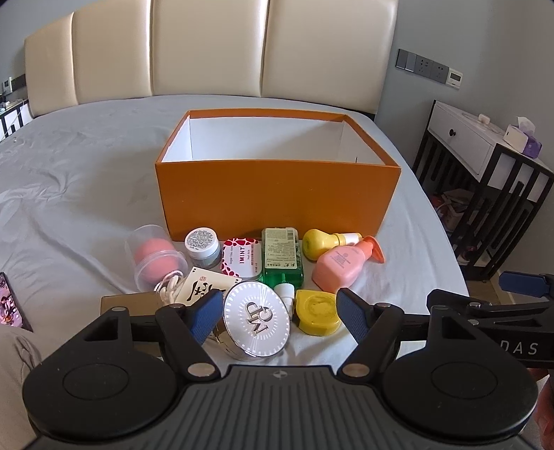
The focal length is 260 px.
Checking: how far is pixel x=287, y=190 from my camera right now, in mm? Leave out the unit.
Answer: 302
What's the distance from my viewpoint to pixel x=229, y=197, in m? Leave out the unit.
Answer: 0.301
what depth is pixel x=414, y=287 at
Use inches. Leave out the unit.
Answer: 12.2
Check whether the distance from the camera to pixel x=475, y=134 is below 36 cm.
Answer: No.
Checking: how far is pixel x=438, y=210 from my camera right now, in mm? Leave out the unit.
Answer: 996
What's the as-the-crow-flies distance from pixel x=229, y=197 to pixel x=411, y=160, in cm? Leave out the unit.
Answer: 107.5
